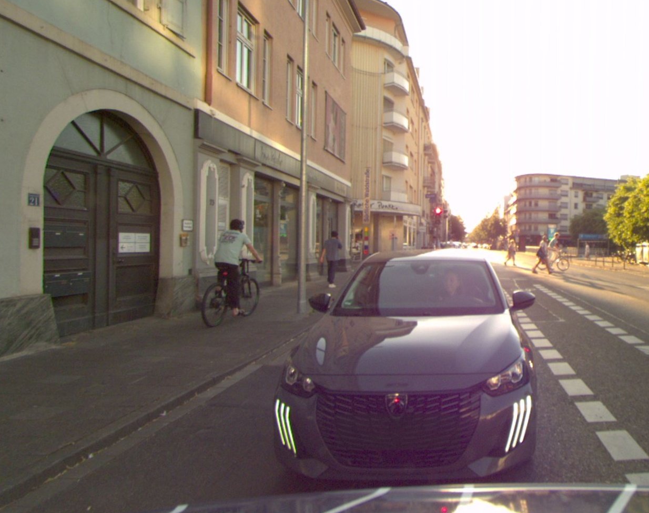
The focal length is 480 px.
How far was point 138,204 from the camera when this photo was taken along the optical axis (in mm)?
9730

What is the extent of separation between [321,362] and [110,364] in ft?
14.5

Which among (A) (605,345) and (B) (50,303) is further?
(B) (50,303)

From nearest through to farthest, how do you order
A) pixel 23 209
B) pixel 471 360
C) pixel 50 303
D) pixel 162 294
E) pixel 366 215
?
pixel 471 360 → pixel 23 209 → pixel 50 303 → pixel 162 294 → pixel 366 215

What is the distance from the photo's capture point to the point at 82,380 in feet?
20.6

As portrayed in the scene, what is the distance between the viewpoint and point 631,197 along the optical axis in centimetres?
3229

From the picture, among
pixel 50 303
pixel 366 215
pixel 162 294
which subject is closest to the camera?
pixel 50 303

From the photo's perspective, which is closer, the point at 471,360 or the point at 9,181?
the point at 471,360

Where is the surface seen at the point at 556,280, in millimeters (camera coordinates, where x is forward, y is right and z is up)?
(17269, 9177, -974)

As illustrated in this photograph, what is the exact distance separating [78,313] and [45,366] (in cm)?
127

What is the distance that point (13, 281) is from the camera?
6860 mm

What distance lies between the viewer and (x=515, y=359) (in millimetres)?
3021

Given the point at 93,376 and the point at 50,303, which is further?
the point at 50,303

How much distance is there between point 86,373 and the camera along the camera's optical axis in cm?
660

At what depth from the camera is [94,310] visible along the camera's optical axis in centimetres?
842

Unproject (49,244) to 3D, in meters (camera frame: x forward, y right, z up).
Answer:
(7.61, -3.32, 0.16)

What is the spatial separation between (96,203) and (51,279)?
1.33 meters

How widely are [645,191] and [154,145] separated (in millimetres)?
33255

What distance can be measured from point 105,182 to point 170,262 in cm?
180

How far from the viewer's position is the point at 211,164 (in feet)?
34.7

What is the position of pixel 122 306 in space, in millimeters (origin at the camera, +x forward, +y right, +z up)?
(9012, -2961, -786)

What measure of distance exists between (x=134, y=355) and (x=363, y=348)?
16.0ft

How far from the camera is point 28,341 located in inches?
274
